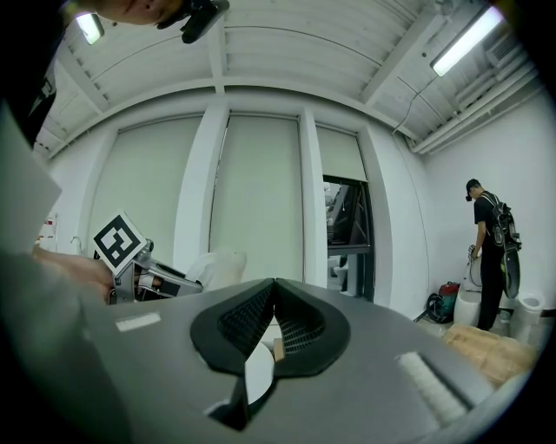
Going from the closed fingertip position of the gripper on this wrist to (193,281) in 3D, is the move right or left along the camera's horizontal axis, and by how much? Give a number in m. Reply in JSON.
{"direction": "left", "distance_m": 0.150}

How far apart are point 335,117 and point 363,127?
1.393ft

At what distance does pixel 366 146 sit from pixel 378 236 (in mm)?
1112

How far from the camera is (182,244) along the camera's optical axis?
2.675 feet

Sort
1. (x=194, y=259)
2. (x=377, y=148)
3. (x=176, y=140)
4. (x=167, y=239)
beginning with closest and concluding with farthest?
(x=194, y=259) < (x=167, y=239) < (x=176, y=140) < (x=377, y=148)

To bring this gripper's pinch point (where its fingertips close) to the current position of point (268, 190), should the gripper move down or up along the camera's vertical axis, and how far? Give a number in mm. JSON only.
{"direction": "up", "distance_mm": 300}

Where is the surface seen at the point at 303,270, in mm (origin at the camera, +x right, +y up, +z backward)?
(225, -445, -1052)

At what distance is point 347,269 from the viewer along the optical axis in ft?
4.77

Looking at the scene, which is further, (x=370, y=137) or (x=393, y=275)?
(x=370, y=137)

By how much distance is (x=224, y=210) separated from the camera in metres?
1.04

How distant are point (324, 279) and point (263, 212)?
2.311 feet

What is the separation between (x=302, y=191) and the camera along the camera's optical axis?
1178 millimetres

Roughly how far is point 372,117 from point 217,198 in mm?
2364

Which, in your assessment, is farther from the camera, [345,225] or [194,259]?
[345,225]

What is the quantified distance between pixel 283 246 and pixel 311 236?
0.802ft

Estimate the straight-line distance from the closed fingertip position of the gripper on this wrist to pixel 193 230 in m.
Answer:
0.95

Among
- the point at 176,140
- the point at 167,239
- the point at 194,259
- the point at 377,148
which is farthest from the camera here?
the point at 377,148

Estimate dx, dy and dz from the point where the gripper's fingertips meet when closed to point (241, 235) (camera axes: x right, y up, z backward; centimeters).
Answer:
(-28.1, -8.4, -92.0)

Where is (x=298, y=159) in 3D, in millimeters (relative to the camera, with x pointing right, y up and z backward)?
(215, 589, -1247)

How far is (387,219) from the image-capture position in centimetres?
111.2

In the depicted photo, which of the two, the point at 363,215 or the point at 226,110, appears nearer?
the point at 226,110

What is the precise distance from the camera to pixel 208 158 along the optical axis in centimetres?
94.8

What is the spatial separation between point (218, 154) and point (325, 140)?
1.20m

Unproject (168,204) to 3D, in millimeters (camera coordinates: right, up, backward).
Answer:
(-967, 127, -979)

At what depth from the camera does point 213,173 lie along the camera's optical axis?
1.02 metres

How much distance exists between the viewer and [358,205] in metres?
1.48

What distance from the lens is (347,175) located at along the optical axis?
52.59 inches
